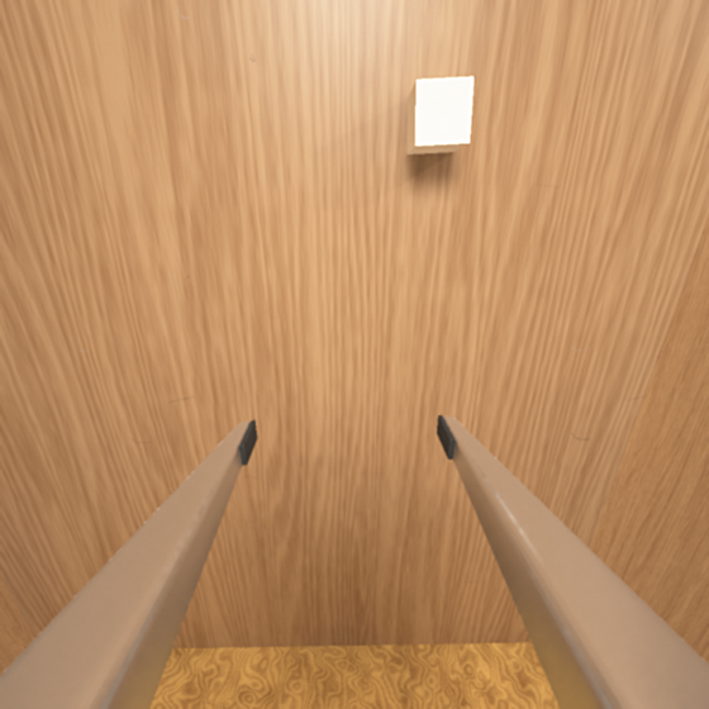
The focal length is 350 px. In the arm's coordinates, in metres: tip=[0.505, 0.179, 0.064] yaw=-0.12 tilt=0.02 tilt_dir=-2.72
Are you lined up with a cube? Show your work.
Cube: pixel (439, 115)
Where the gripper would land: (348, 314)
Offset right in the picture ≈ 0.050 m
Offset up in the picture ≈ 0.115 m
Picture right, in the arm's axes = (cos(yaw), sin(yaw)) = (cos(-0.12), sin(-0.12)) = (0.993, -0.120)
Picture up, in the arm's axes = (-sin(yaw), cos(yaw)) = (0.120, 0.993)
Move = offset right × picture right + offset up × picture up = 0.050 × (0.993, -0.120) + 0.115 × (0.120, 0.993) = (0.063, 0.108) m
Goal = tip + move = (0.505, 0.179) + (0.063, 0.108) = (0.568, 0.287) m
Distance to move = √(0.063² + 0.108²) = 0.125 m
Lined up (within 0.02 m)? 0.125 ≥ 0.02, so no
